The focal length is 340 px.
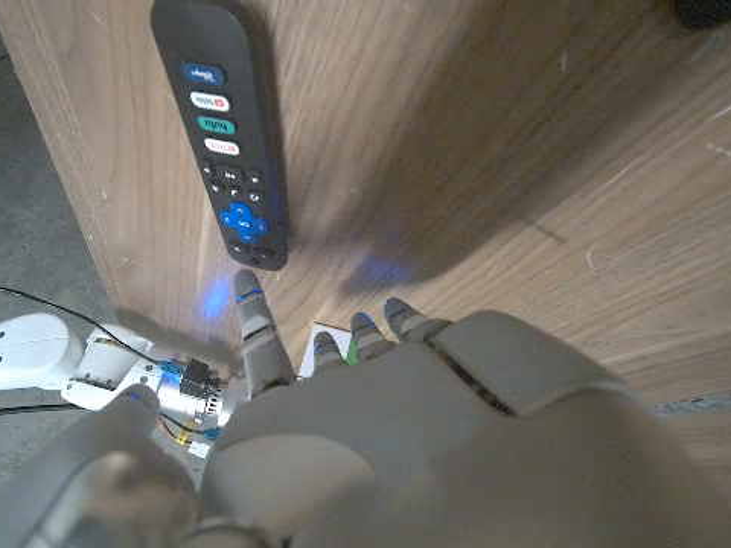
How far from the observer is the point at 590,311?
0.215 meters

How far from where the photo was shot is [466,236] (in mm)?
189

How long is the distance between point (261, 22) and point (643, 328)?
24.4 cm

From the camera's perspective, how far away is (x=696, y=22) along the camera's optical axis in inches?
4.35

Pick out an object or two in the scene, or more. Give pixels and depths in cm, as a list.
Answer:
- TV remote (224,130): 14.0 cm

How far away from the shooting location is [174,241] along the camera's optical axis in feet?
0.818

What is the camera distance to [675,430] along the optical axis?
0.996 feet

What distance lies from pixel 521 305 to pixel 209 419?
13.89 inches

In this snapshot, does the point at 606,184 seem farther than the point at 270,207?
No

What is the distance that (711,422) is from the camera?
28.2 cm

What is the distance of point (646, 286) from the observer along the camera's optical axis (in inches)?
7.59

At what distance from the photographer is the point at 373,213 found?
0.188 metres

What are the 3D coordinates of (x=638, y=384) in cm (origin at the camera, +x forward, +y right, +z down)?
(26.4, 18.5, 7.1)

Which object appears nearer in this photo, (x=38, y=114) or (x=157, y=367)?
(x=38, y=114)

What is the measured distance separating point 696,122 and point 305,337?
0.277 metres

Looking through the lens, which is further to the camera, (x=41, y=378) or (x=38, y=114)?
(x=41, y=378)

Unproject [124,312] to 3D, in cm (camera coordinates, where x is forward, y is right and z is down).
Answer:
(39.6, -30.9, 4.6)

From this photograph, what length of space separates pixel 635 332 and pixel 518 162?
0.137m
